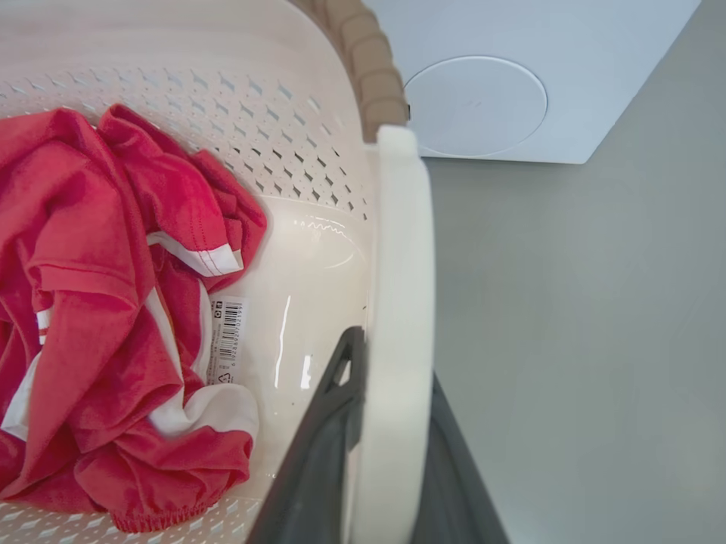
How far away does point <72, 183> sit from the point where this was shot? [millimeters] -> About 166 millimeters from the camera.
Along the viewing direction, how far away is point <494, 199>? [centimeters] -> I'd estimate 31.8 centimeters.
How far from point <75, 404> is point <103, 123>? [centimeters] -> I'd say 12.2 centimeters.
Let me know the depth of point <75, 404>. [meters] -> 0.152 meters from the camera.
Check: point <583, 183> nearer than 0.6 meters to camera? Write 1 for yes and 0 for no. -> 1
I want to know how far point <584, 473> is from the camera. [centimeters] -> I'd say 25.3 centimeters.
